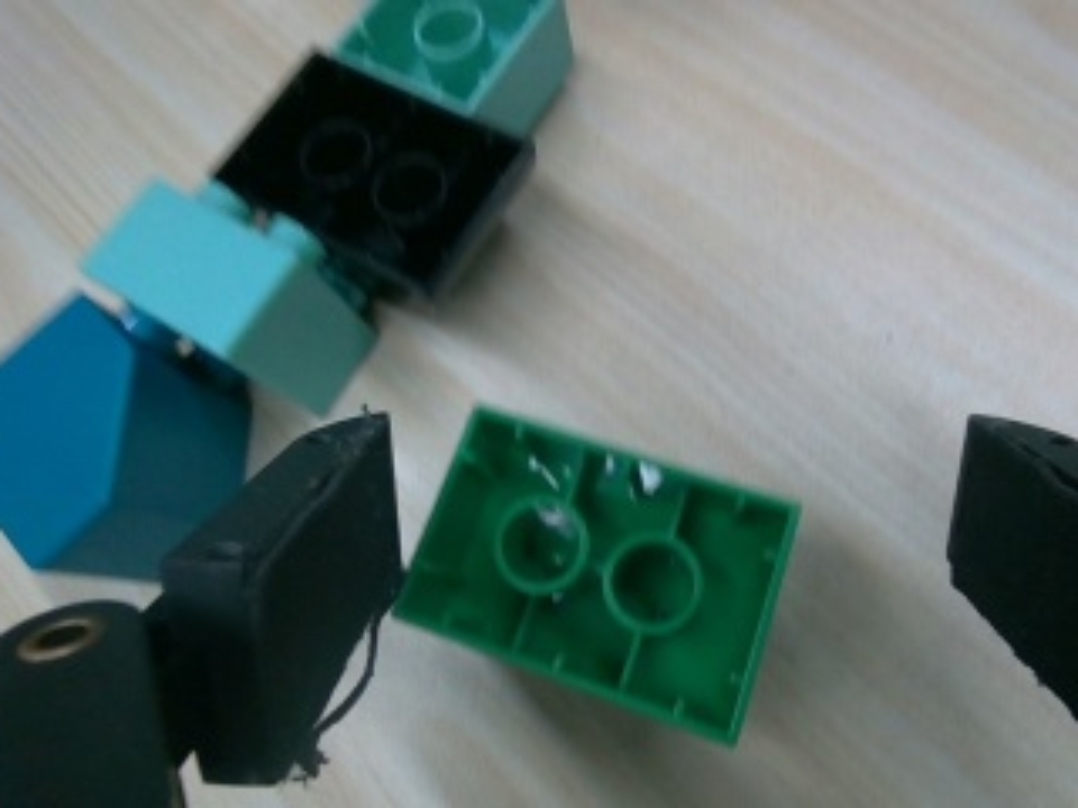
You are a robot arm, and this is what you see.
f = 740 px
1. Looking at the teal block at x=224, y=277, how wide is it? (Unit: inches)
0.9 in
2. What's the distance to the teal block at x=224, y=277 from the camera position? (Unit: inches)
4.3 in
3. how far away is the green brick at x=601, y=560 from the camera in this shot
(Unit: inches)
4.0 in
